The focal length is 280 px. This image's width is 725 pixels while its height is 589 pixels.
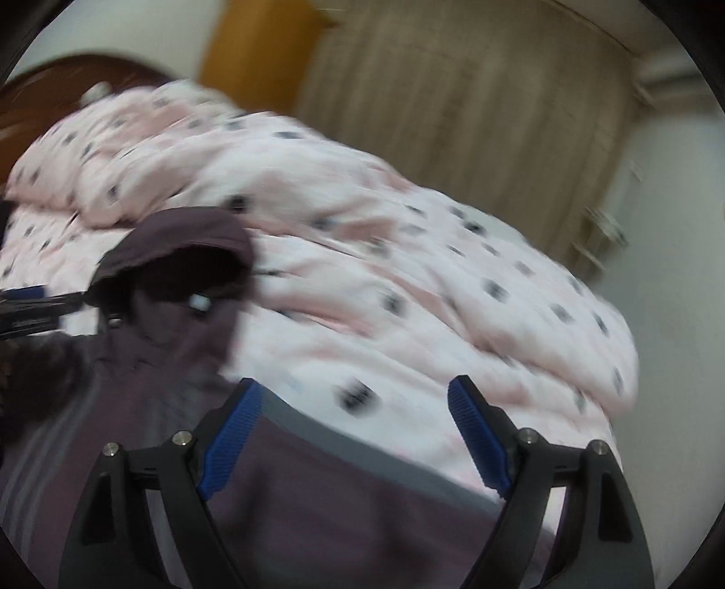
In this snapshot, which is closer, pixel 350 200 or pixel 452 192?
pixel 350 200

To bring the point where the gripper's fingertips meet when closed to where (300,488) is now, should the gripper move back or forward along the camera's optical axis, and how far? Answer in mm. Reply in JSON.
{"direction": "forward", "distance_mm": 35}

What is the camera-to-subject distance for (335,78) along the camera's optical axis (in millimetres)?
1483

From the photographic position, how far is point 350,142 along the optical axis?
5.547 ft

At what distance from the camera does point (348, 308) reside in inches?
11.99

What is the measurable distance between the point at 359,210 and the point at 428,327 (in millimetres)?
174

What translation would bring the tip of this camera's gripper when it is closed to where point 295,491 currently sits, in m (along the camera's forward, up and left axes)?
(0.032, -0.096, 0.043)

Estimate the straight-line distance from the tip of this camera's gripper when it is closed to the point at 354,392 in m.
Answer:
0.118

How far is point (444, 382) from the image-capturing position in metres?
0.287

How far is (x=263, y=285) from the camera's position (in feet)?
0.996

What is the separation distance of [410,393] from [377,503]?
0.115m

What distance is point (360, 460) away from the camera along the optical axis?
19.2 cm

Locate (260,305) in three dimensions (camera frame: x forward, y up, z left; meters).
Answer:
(0.293, -0.001, 0.103)

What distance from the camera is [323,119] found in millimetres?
1658

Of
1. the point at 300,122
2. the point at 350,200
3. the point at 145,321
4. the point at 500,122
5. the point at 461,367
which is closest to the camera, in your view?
the point at 145,321

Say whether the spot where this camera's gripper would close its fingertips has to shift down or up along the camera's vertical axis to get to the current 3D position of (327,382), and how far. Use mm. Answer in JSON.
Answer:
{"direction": "down", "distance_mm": 32}

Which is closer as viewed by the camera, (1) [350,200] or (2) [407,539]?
(2) [407,539]

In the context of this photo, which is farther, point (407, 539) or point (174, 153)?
point (174, 153)

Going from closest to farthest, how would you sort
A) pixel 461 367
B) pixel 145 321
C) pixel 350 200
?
pixel 145 321 < pixel 461 367 < pixel 350 200

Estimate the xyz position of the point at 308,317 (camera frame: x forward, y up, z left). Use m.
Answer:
(0.298, -0.014, 0.050)

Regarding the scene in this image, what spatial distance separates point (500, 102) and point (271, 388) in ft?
6.457

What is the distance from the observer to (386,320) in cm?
31.7

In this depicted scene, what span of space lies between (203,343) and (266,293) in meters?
0.105

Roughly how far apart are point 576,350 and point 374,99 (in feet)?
6.149

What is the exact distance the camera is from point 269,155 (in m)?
0.303

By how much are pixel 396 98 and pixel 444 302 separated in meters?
1.739

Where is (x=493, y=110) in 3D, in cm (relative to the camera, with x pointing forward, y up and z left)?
(128.8, 122.8, -87.9)
